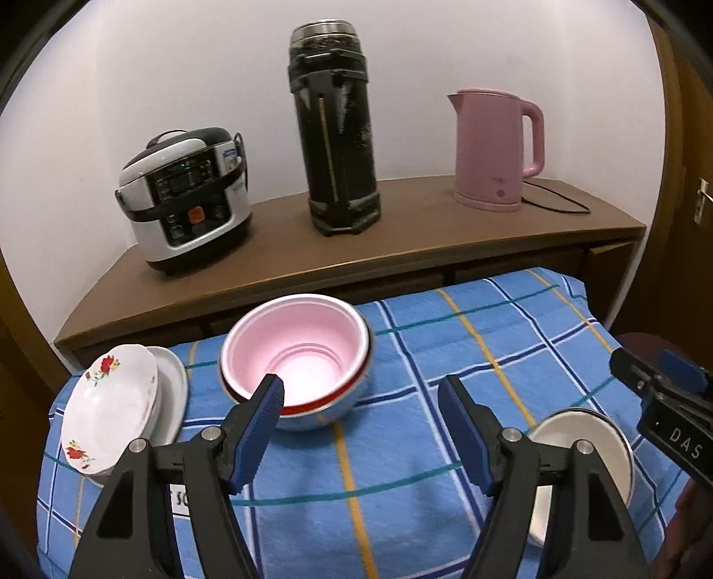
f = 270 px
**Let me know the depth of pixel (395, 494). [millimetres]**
Close to 160 mm.

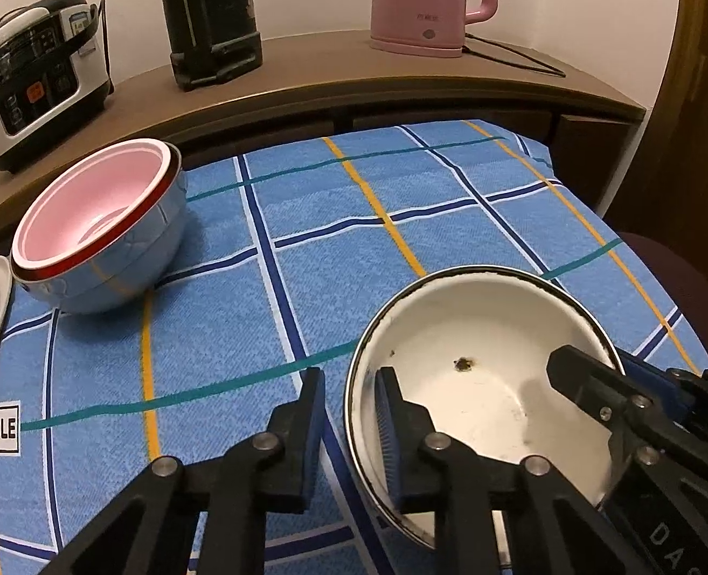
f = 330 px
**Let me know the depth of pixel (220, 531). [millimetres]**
Close to 44 mm.

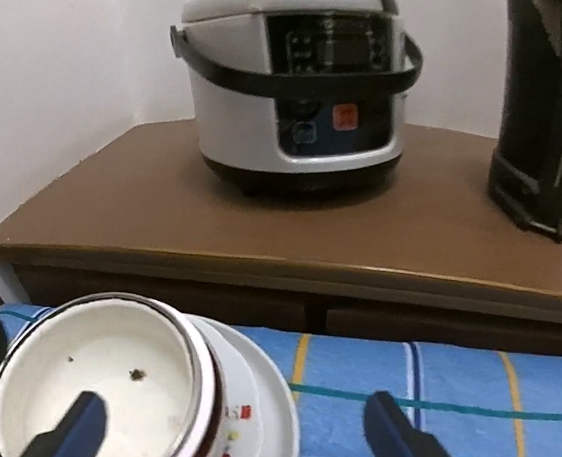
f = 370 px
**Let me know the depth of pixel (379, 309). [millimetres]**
Close to 268 mm.

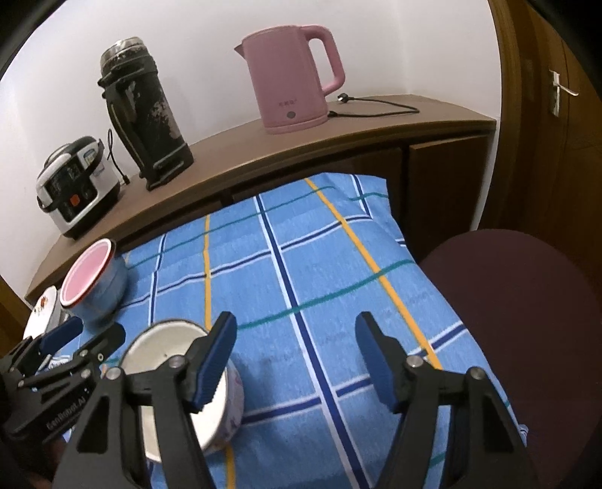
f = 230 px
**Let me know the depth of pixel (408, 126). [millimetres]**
Close to 334 mm.

